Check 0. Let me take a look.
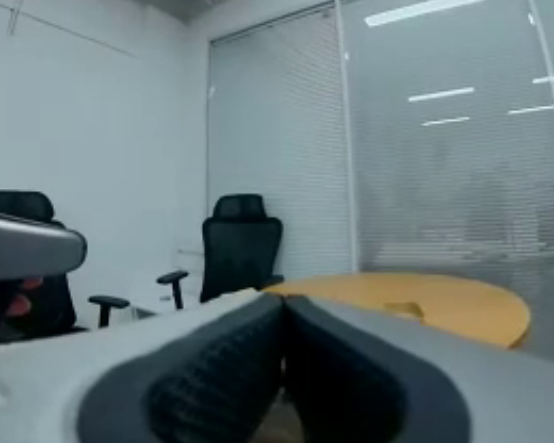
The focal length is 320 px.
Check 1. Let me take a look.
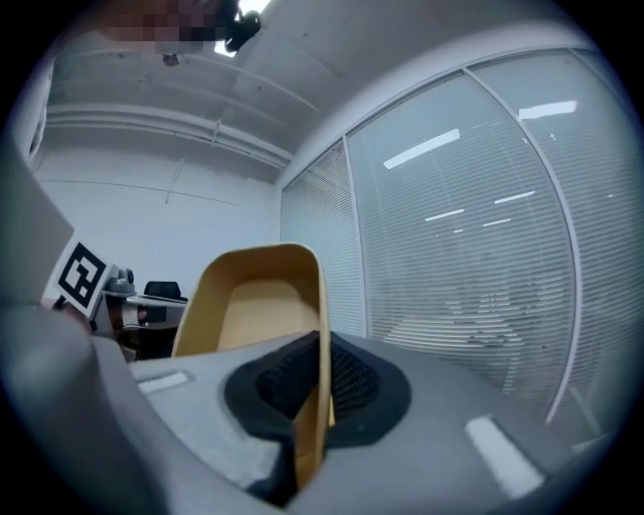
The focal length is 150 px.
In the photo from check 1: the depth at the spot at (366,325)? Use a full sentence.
The z-distance from the camera to the spot at (366,325) is 0.88 meters.
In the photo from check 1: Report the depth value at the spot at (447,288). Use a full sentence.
The z-distance from the camera to the spot at (447,288) is 0.59 meters.
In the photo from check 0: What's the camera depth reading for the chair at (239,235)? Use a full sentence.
The chair at (239,235) has a depth from the camera of 2.06 meters.
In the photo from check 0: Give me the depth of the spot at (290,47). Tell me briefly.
The depth of the spot at (290,47) is 1.92 meters.
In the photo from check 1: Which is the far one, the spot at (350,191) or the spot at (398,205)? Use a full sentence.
Checking the spot at (350,191) against the spot at (398,205), the farther from the camera turns out to be the spot at (350,191).
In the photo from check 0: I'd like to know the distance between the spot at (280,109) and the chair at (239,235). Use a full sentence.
As the crow flies, the spot at (280,109) to the chair at (239,235) is 0.86 meters.
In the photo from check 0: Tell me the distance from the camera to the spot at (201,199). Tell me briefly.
The spot at (201,199) is at a depth of 2.38 meters.
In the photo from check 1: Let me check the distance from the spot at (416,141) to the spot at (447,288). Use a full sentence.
The spot at (416,141) and the spot at (447,288) sit about 0.86 meters from each other.
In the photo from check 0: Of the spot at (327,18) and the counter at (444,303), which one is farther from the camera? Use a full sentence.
Of the counter at (444,303) and the spot at (327,18), the one with the larger depth is the spot at (327,18).
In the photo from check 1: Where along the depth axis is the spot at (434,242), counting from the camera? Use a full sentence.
Relative to the camera, the spot at (434,242) sits at a depth of 0.65 meters.
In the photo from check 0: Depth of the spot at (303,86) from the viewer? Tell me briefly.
The spot at (303,86) sits 1.91 meters from the camera.
